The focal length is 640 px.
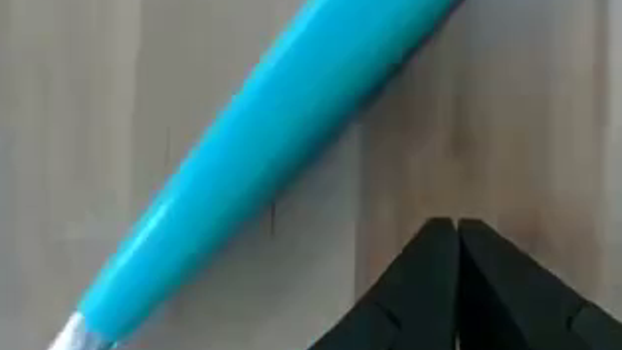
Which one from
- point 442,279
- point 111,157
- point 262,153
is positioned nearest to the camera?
point 442,279

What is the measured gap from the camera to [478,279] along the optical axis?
0.276 feet

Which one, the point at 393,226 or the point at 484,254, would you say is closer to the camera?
the point at 484,254

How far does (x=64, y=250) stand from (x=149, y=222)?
2.6cm

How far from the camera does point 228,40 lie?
0.12 m

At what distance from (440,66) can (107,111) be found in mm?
63

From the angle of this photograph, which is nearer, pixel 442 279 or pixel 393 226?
pixel 442 279

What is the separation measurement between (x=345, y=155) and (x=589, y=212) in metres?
0.04

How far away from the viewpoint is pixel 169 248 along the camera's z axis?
0.364 feet

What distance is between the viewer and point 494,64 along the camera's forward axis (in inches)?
4.35

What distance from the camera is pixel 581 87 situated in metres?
0.11

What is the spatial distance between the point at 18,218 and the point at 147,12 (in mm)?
46

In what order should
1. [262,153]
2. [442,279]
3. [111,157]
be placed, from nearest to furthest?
[442,279] < [262,153] < [111,157]

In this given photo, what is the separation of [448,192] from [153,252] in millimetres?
51

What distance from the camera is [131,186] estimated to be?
0.414 feet

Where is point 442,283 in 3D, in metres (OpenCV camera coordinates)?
(0.016, 0.013, 0.078)

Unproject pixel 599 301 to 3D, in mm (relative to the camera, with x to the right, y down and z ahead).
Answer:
(51, 23, 108)

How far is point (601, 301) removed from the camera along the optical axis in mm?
108

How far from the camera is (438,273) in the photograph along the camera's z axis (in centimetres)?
8.2

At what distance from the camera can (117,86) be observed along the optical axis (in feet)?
0.41

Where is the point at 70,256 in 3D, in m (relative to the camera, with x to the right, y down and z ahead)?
(-0.045, 0.015, 0.129)

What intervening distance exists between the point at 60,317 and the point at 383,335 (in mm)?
84

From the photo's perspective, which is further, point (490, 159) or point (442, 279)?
point (490, 159)
